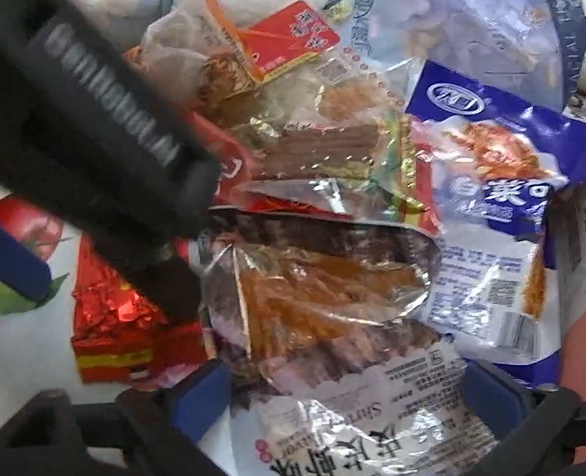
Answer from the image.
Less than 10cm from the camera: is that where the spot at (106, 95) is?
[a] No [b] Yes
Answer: b
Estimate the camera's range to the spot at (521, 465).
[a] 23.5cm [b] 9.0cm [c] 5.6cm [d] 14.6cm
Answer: c
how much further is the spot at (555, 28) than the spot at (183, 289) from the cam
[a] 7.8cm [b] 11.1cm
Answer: b
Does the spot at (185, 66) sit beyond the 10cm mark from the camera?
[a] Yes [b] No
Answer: a
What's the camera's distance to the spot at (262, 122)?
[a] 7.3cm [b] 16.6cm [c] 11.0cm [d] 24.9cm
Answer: d
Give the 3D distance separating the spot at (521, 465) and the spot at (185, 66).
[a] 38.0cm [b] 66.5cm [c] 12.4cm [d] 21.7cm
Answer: d
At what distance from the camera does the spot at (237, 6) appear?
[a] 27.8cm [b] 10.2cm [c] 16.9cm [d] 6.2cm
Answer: a
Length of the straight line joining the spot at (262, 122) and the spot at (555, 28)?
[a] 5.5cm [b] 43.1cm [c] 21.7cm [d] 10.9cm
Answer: c
